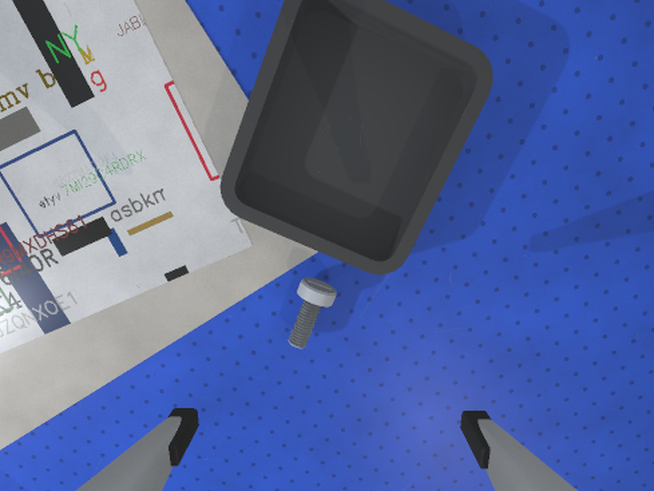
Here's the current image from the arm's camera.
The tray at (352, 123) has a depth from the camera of 7 inches.
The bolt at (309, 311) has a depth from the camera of 7 inches.
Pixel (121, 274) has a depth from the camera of 7 inches.
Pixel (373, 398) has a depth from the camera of 8 inches.
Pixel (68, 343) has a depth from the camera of 8 inches.
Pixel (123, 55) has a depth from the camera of 7 inches.
